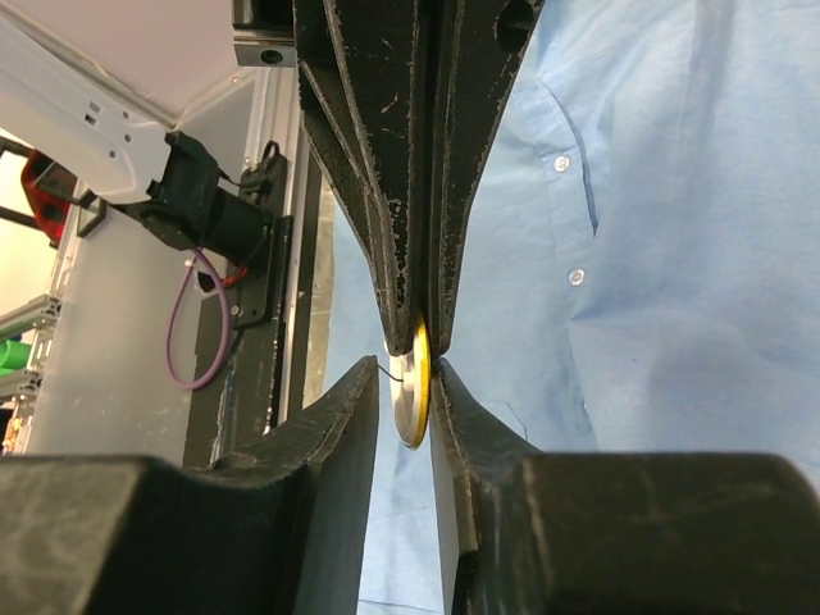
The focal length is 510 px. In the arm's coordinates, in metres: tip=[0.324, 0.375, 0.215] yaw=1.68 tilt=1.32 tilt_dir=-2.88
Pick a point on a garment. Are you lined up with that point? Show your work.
Garment: at (638, 313)
Spot straight below the gripper: (400, 366)
Error right in the image ~ 0.047 m
Error up in the image ~ 0.066 m
Image right, in the arm's axes = (cos(yaw), sin(yaw)) = (cos(1.68), sin(1.68)) = (-0.109, 0.994)
Image up, in the arm's axes = (-sin(yaw), cos(yaw)) = (-0.994, -0.109)
Move = error right * image right + error up * image up = 0.047 * (-0.109, 0.994) + 0.066 * (-0.994, -0.109) = (-0.071, 0.040) m
Goal = tip + move = (0.324, 0.375) + (-0.071, 0.040) = (0.253, 0.415) m
Length of the move = sqrt((-0.071)**2 + 0.040**2) = 0.081 m
Lined up (within 0.02 m)? 0.081 >= 0.02, so no
